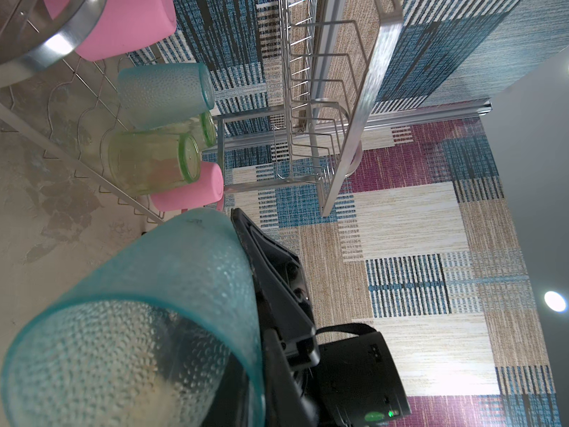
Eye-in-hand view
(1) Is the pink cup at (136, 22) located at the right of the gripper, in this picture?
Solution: No
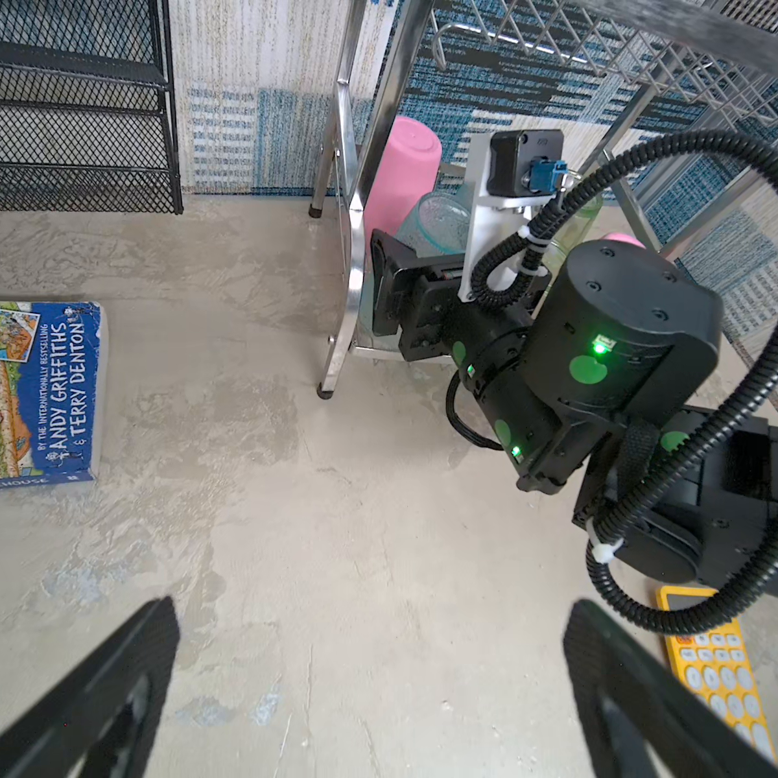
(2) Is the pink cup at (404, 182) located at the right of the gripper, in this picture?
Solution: Yes
